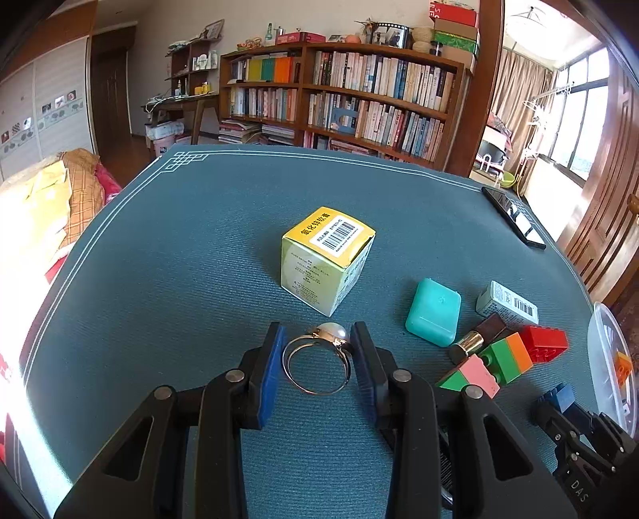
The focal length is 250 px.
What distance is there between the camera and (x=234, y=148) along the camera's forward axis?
0.382m

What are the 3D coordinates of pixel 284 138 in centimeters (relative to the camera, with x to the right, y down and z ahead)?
(-18.7, -78.6, 135.6)

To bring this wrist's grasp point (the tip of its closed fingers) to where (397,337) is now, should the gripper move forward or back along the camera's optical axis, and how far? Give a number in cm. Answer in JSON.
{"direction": "forward", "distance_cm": 3.1}

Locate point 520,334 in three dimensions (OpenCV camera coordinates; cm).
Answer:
(17.9, 5.9, 15.2)

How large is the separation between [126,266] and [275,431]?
0.187 meters

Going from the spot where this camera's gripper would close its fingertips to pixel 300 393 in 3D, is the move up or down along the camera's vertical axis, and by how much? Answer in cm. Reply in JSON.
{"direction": "down", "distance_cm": 3.9}

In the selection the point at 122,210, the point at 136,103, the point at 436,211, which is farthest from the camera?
the point at 136,103

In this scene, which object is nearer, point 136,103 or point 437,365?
point 437,365

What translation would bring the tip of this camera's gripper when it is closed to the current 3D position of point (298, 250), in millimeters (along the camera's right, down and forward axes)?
(-10, -44, 13)

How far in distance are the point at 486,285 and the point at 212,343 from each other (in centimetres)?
25.0

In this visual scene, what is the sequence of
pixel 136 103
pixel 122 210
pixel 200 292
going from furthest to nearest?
pixel 136 103, pixel 122 210, pixel 200 292

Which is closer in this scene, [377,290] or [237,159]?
[377,290]

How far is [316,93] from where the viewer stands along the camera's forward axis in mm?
1113

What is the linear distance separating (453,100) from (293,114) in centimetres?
91.3

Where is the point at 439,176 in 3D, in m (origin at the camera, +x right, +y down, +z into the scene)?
(0.234, -0.170, 0.398)

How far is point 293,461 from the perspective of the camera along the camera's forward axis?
0.100 m

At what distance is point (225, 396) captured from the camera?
65 mm

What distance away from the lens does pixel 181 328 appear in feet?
0.482

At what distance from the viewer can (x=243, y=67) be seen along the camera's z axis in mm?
1268

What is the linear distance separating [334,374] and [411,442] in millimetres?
97

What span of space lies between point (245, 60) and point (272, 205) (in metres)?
1.745

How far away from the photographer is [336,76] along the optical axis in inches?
39.41

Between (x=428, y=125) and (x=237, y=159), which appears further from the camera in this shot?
(x=428, y=125)

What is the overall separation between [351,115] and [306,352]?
4.165 ft

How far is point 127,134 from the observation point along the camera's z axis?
295.0 cm

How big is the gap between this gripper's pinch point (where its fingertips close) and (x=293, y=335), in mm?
30

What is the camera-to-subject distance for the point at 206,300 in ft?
0.544
